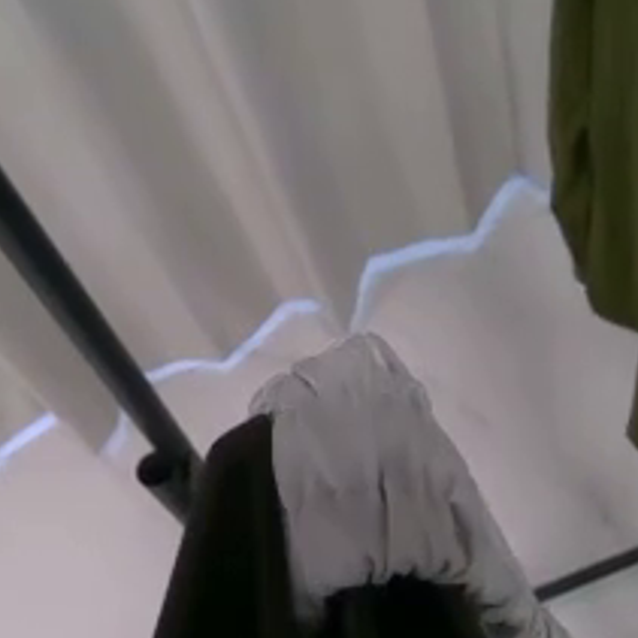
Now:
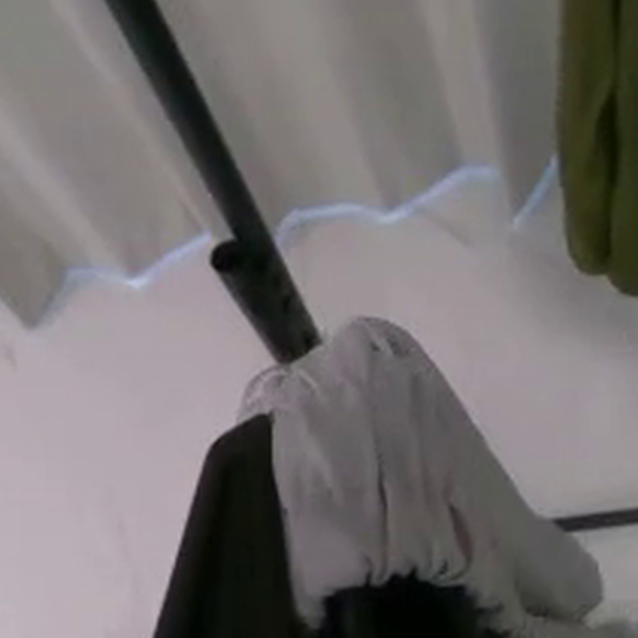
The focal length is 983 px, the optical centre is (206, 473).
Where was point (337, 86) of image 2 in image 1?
[154, 254]
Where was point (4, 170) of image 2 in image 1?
out of view
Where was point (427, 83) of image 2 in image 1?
[236, 235]
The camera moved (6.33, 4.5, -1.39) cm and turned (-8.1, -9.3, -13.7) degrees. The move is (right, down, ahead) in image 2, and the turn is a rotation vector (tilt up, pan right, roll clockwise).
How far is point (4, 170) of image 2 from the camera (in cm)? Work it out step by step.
Same point in image 1: out of view, so can't triangulate
Estimated depth ~ 145.2 cm
